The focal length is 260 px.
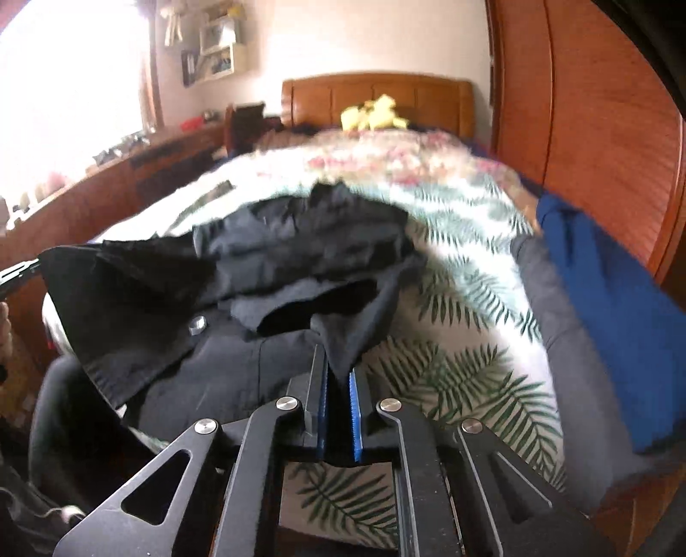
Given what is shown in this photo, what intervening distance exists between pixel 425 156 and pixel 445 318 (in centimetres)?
101.5

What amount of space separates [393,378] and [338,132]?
5.542ft

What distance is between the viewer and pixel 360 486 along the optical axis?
0.521ft

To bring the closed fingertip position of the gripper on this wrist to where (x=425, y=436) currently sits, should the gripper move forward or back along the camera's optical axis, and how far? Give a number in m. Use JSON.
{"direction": "back", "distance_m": 0.067}

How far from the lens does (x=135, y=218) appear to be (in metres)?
0.713

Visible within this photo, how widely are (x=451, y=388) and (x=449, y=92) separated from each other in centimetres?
201.2

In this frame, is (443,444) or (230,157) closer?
(443,444)

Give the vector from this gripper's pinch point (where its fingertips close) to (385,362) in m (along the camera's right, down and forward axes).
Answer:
(0.052, 0.046, 0.139)

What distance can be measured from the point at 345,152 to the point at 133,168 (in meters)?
1.215

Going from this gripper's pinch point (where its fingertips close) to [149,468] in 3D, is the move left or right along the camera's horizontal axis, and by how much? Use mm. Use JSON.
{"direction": "left", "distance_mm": 50}

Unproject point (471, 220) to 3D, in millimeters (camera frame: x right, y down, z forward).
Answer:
(290, -136, 497)

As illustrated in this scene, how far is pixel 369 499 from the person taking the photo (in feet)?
0.490

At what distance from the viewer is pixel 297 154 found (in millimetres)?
1256

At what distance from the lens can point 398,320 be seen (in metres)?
0.319

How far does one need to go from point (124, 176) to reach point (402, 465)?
5.465ft

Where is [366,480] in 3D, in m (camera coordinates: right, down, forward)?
(0.024, 0.151, 0.162)

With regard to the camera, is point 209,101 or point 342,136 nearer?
point 342,136

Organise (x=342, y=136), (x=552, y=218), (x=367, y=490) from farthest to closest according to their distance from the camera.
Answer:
(x=342, y=136) → (x=552, y=218) → (x=367, y=490)

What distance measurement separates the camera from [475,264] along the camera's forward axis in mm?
390

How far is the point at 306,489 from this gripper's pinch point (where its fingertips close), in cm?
12.8

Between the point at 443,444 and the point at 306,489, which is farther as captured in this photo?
the point at 306,489

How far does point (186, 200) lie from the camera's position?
80.1 cm

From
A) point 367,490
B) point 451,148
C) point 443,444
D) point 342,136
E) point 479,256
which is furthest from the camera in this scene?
point 342,136

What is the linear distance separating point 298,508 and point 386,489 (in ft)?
0.228

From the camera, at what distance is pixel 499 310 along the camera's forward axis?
302 millimetres

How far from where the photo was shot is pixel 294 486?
0.528 ft

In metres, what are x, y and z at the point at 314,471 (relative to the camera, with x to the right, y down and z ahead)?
(-0.017, 0.149, 0.171)
